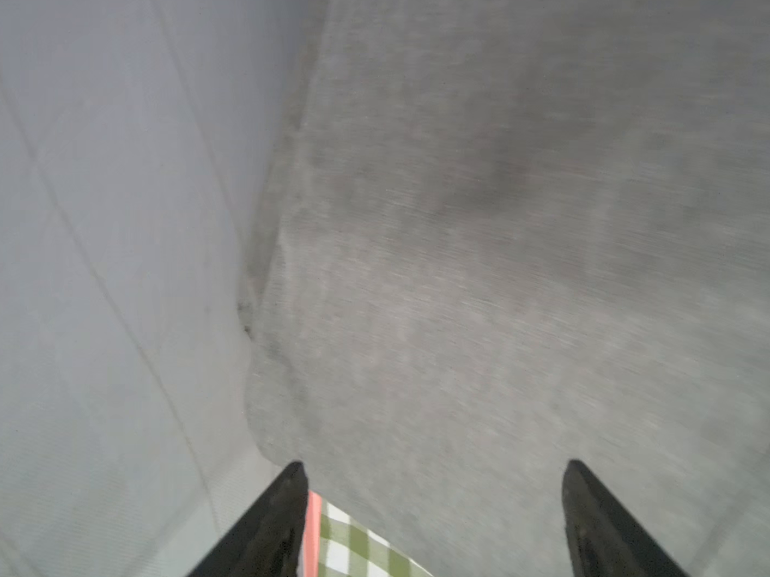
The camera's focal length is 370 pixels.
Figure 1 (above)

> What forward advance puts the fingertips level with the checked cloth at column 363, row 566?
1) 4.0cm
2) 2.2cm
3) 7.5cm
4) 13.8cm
4
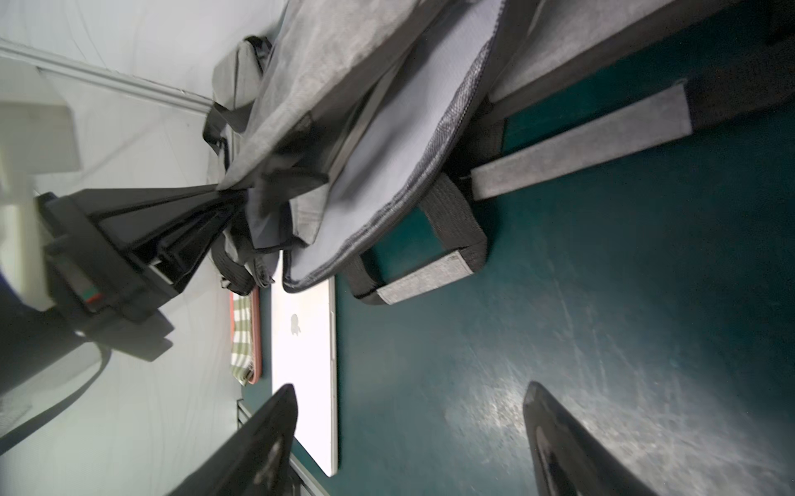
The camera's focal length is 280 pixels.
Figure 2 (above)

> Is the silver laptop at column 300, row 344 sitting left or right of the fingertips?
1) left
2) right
1
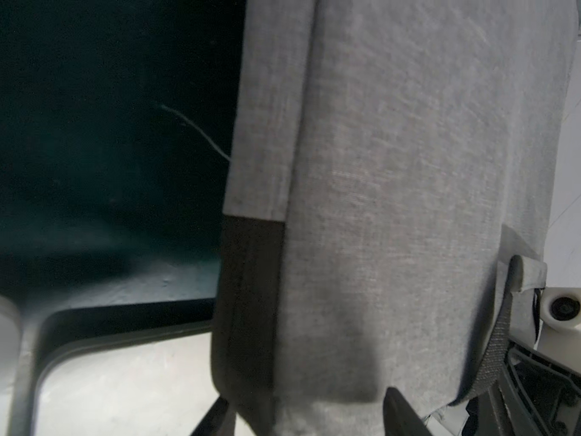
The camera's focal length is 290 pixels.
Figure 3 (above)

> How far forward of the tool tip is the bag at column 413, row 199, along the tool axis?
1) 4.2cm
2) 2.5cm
2
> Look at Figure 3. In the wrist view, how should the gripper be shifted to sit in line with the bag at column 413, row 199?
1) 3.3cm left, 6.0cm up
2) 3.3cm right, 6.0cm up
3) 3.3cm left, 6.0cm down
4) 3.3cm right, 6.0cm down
2
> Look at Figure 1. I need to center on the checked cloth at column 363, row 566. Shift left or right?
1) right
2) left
2
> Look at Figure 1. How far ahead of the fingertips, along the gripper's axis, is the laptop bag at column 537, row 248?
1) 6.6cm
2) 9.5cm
1
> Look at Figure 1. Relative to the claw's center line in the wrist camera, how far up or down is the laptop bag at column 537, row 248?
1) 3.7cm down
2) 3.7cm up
2
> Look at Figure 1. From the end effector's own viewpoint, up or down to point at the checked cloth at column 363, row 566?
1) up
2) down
2
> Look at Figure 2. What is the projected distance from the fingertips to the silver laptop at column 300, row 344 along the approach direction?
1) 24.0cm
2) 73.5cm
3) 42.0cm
1
